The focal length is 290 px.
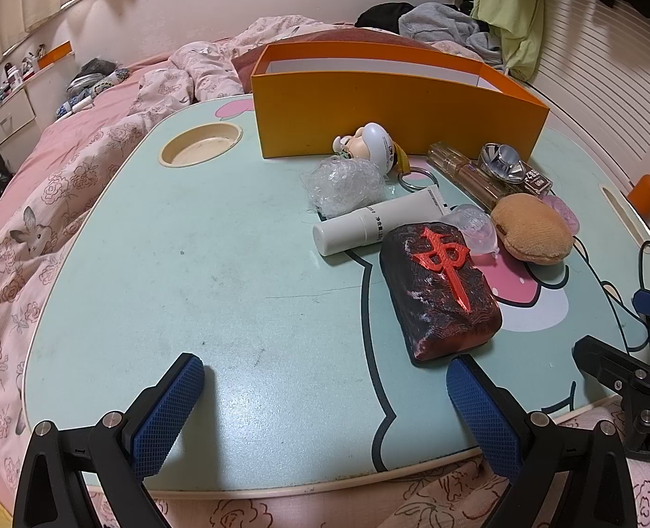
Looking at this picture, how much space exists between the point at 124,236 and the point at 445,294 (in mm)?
190

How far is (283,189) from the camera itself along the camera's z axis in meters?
0.180

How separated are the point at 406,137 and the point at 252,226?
0.422 ft

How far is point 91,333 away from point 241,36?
37.81 inches

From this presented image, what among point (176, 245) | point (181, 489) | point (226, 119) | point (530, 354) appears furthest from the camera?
point (226, 119)

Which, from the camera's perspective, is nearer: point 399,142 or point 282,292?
point 282,292

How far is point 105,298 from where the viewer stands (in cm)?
13.0

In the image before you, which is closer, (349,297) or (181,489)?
(181,489)

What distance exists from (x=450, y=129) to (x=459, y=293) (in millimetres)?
149

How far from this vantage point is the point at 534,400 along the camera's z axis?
97mm

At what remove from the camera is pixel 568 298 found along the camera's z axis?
0.130m

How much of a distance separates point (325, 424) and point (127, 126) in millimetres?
470

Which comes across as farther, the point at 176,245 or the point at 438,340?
the point at 176,245

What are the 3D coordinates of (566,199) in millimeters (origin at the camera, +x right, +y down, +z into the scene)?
(220, -61, 191)

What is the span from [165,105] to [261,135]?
16.54 inches

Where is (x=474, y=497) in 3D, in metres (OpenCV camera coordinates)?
(0.056, 0.086, 0.070)

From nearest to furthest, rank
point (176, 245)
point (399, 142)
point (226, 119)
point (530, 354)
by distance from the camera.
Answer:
point (530, 354), point (176, 245), point (399, 142), point (226, 119)

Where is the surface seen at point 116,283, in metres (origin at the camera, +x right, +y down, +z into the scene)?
(-0.121, 0.010, 0.136)

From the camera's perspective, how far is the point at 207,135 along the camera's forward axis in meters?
0.247

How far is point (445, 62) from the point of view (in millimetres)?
240

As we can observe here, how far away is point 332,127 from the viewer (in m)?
0.185

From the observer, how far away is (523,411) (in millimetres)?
63

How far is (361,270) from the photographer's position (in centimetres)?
14.1
